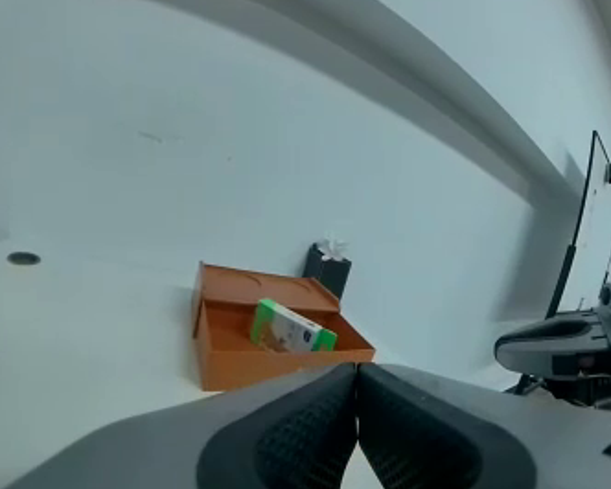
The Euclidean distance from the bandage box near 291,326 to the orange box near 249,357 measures ninety-two millimetres.
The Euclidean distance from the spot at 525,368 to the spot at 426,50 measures eight hundred nineteen millimetres.
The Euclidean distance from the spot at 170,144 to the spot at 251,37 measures three hundred twenty-five millimetres.
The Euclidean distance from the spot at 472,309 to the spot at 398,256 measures six hundred forty-five millimetres.
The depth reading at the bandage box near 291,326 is four hundred fifteen millimetres.
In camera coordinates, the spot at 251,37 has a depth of five hundred ninety-two millimetres.
